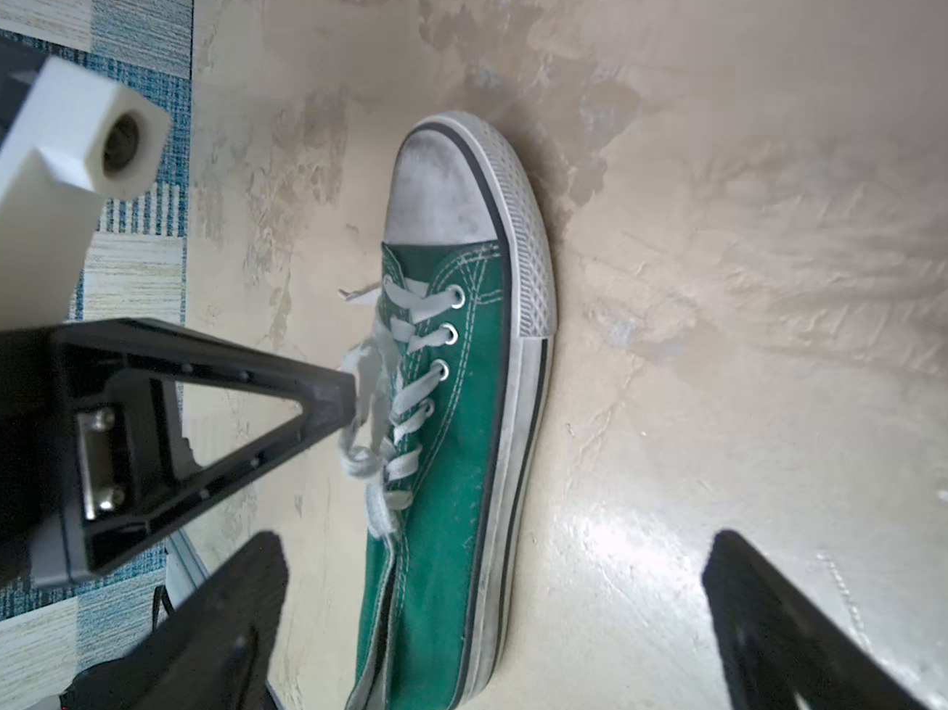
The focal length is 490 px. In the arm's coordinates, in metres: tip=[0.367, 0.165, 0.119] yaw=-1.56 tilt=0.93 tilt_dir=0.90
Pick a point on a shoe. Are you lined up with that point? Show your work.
Shoe: pixel (452, 365)
Where the gripper would land if lowered straight down: (707, 458)
Offset right in the picture ≈ -0.096 m
Offset up in the picture ≈ 0.026 m
Picture right, in the arm's axes = (cos(yaw), sin(yaw)) = (cos(-1.56), sin(-1.56)) = (0.011, -1.000)
Picture up, in the arm's axes = (-sin(yaw), cos(yaw)) = (1.000, 0.011)
Move = offset right * picture right + offset up * picture up = -0.096 * (0.011, -1.000) + 0.026 * (1.000, 0.011) = (0.025, 0.096) m
Goal = tip + move = (0.367, 0.165) + (0.025, 0.096) = (0.392, 0.261) m
Length of the move = sqrt(0.025^2 + 0.096^2) = 0.099 m
Lined up (within 0.02 m)? 0.099 >= 0.02, so no
